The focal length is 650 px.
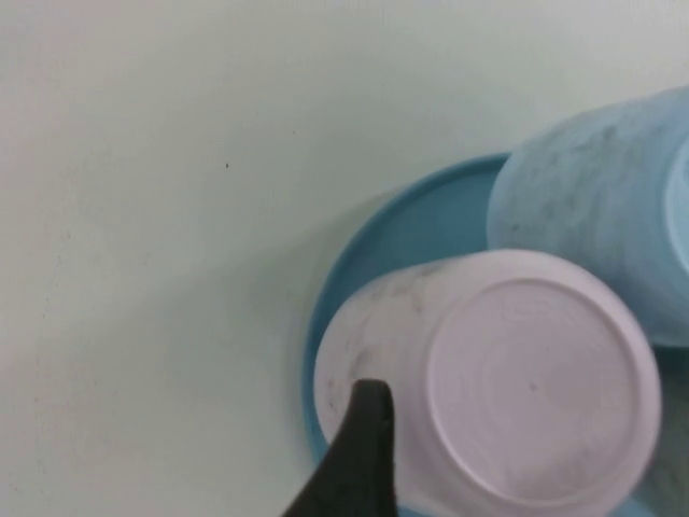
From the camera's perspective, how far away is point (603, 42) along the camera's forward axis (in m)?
0.301

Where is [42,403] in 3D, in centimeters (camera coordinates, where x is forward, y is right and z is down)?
(28.6, -13.0, 5.9)

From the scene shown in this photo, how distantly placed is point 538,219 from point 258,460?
0.168 meters

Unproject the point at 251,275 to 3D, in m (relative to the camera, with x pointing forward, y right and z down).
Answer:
(0.291, -0.040, 0.004)

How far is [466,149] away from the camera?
0.973ft

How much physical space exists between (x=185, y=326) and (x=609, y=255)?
0.187 meters

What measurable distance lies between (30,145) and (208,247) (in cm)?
9.0

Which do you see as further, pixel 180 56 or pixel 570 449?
pixel 180 56

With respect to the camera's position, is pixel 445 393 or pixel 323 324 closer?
pixel 445 393

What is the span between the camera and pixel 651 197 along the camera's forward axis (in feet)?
0.495

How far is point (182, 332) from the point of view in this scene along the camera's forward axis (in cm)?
28.9

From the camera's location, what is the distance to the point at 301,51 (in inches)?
11.68

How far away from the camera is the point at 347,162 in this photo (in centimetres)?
29.5

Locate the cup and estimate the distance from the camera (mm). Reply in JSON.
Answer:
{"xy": [538, 388], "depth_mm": 134}

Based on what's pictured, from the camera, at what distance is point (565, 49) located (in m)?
0.300

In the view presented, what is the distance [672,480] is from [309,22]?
233 mm

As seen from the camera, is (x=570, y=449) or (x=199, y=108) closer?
(x=570, y=449)

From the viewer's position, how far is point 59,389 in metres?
0.286
